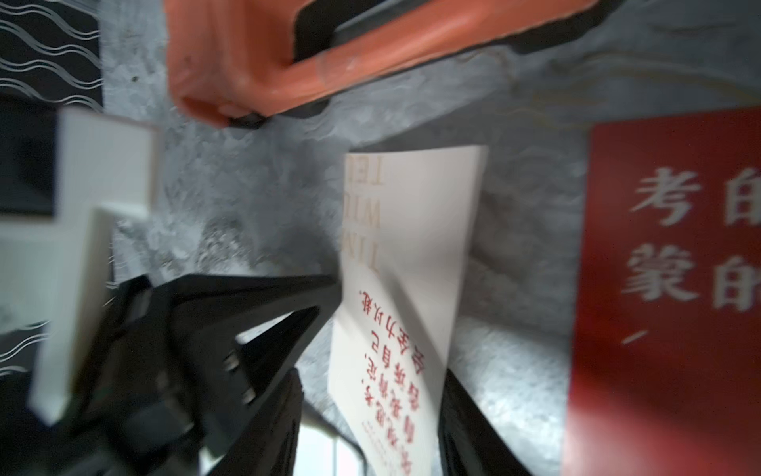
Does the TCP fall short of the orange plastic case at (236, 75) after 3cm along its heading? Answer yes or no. Yes.
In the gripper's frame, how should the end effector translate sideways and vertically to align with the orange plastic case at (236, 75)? It's 5.8cm to the left and 9.3cm up in the gripper's frame.
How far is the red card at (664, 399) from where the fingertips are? The red card at (664, 399) is 9.4cm away.
